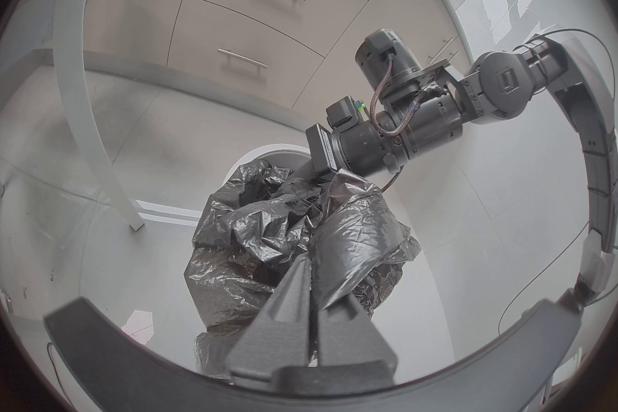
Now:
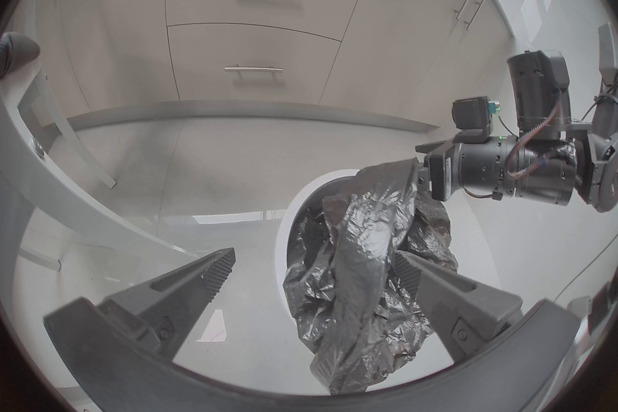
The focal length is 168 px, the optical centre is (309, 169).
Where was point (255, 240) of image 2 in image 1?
[200, 215]
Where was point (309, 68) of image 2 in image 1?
[291, 73]
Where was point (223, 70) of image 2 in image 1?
[216, 51]
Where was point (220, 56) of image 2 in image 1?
[218, 38]
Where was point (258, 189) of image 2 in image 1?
[214, 168]
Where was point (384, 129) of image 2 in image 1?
hidden
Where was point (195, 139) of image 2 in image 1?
[167, 108]
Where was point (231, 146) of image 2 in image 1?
[199, 123]
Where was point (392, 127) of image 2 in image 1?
hidden
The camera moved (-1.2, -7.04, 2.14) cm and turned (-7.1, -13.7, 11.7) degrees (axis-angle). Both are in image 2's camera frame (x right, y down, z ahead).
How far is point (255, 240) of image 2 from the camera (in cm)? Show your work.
In image 1: (200, 215)
Lens distortion: too large to triangulate
Depth ~ 36.9 cm
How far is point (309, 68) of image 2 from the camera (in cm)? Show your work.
In image 1: (291, 73)
Lens distortion: too large to triangulate
Depth ~ 44.4 cm
